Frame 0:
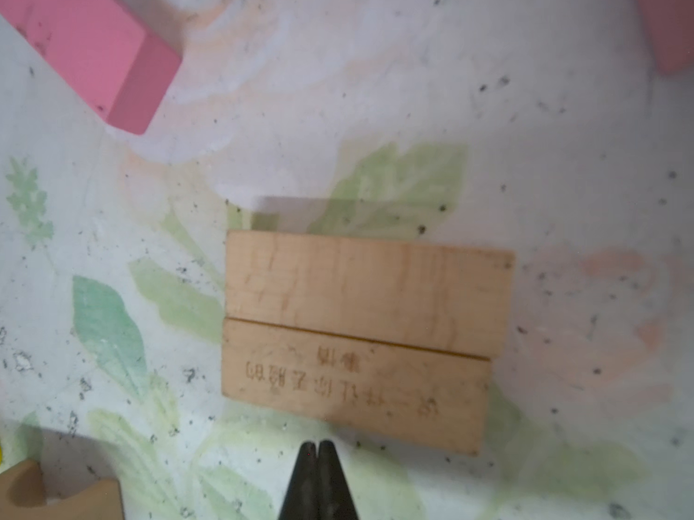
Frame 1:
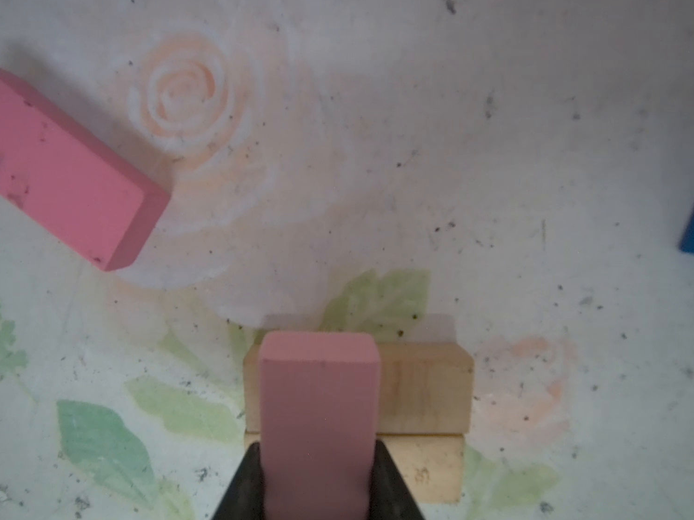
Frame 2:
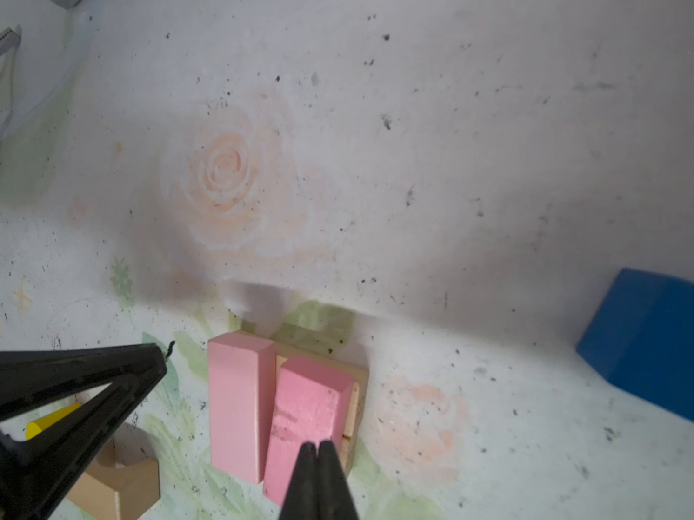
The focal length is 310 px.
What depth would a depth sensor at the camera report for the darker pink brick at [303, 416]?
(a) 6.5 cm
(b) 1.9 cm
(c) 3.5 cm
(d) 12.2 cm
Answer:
(d)
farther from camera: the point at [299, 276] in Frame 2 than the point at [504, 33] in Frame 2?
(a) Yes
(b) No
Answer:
(a)
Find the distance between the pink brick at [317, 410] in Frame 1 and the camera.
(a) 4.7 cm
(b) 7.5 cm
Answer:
(b)
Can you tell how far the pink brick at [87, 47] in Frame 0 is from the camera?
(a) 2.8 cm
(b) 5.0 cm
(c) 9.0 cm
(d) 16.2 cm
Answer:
(c)
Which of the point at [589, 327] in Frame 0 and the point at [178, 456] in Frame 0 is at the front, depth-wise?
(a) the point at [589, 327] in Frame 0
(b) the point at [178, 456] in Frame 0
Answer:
(a)
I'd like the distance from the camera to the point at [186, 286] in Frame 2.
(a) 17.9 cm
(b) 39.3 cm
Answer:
(a)
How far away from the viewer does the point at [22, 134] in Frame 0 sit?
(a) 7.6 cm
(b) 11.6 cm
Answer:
(b)
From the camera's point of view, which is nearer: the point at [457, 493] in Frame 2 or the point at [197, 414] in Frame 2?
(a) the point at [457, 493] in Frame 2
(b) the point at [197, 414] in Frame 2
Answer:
(a)
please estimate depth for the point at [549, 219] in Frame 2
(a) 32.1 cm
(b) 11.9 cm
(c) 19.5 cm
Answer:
(b)
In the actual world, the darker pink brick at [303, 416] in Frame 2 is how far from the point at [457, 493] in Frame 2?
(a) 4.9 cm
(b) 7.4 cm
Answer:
(b)
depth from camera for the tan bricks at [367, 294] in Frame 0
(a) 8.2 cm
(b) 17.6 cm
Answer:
(a)
